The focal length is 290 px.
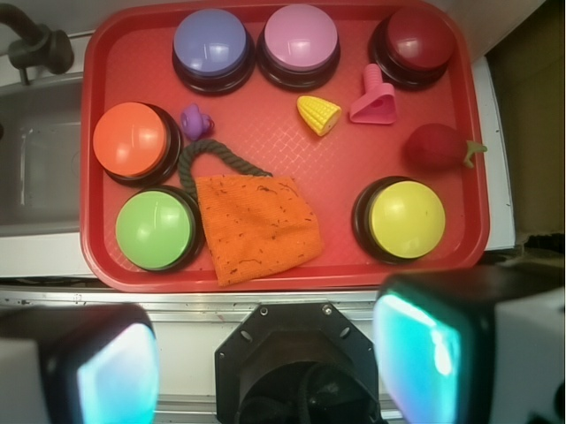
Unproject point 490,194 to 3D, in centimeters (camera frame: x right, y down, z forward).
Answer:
(24.3, -2.4, 30.5)

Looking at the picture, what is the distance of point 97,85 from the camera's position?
29.9 centimetres

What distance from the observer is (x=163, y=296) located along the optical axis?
291mm

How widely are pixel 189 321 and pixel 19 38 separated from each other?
37.0cm

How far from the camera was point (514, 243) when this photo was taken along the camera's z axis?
0.302 metres

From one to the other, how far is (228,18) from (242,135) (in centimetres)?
11.2

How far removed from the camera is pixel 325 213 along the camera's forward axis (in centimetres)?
29.5

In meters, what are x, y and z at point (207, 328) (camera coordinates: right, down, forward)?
(-0.062, 0.113, 0.293)

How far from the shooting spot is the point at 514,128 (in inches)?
11.75

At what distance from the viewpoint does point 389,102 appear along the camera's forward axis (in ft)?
0.895

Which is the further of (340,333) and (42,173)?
(42,173)

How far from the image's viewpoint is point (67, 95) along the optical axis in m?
0.320

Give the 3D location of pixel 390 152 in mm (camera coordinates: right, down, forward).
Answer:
(126, -66, 298)

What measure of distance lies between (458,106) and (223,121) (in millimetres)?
250

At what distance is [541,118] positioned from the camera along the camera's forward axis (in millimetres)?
264

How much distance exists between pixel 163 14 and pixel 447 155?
0.324m

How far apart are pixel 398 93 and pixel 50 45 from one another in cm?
38.3

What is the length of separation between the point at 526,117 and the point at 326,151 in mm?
217

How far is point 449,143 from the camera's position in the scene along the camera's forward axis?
0.861ft
